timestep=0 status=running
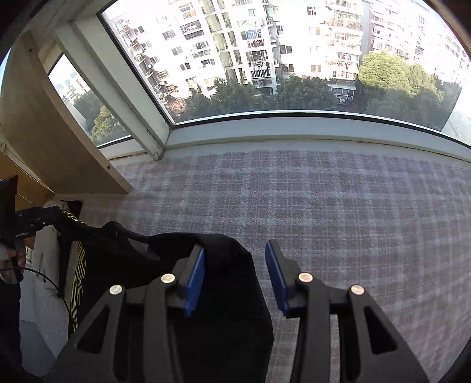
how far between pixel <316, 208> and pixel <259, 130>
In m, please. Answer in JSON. {"estimate_m": 0.153}
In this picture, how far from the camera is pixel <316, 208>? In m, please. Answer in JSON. {"estimate_m": 0.214}
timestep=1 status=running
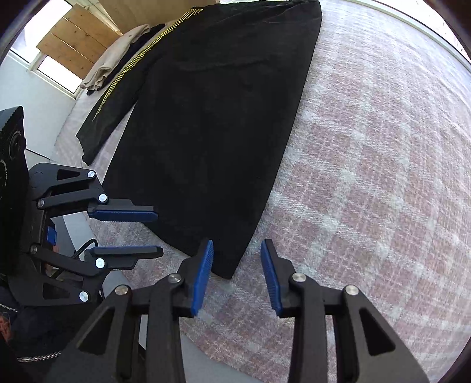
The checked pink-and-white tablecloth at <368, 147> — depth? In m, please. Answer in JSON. {"estimate_m": 0.106}
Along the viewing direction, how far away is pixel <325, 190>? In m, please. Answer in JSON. {"estimate_m": 0.111}
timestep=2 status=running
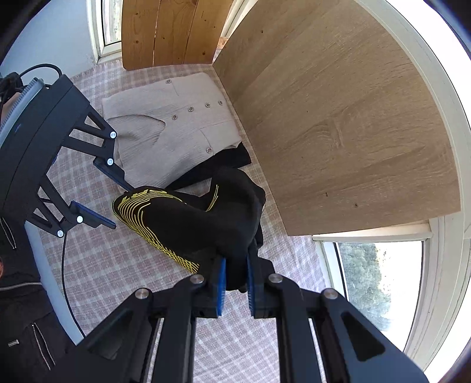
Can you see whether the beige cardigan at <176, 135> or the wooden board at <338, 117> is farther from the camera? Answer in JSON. {"estimate": "beige cardigan"}
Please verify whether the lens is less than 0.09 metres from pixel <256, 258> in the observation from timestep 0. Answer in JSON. {"estimate": false}
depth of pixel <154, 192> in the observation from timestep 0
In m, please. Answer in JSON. {"estimate_m": 0.289}
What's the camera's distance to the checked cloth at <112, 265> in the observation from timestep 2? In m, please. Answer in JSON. {"estimate_m": 0.283}
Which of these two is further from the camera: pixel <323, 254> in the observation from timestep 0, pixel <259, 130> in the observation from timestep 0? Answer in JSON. {"estimate": "pixel <259, 130> in the observation from timestep 0"}
